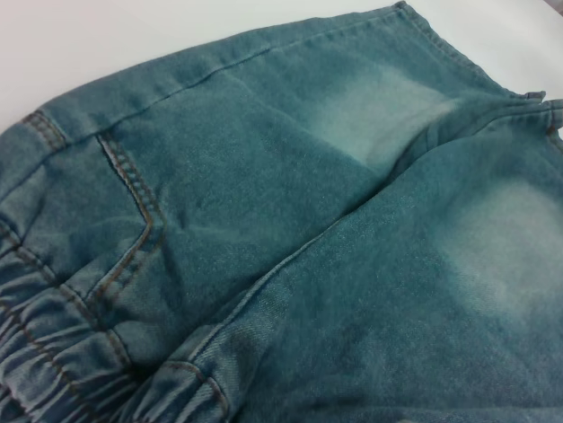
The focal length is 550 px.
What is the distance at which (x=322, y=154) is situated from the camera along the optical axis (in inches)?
13.24

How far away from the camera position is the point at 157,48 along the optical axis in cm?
36.2

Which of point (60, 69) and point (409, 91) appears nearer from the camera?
point (60, 69)

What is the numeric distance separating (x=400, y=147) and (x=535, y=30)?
398 mm

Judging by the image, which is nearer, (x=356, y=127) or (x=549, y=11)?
(x=356, y=127)

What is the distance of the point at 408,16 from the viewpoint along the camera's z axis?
0.528 meters

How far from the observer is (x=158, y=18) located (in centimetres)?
38.1

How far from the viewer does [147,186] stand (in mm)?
264

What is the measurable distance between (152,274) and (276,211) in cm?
8.2

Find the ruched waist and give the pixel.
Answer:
(39, 353)

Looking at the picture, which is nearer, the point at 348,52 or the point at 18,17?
the point at 18,17

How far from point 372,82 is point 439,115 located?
58 millimetres

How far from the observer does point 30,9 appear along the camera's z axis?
1.093ft

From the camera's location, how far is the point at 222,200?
280 mm

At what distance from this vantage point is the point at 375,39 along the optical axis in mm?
469

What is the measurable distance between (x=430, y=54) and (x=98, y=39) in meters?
0.303

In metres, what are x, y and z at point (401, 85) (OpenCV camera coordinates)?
(0.096, -0.100, 0.440)

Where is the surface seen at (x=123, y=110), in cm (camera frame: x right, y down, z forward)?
(-8.1, -5.2, 28.2)
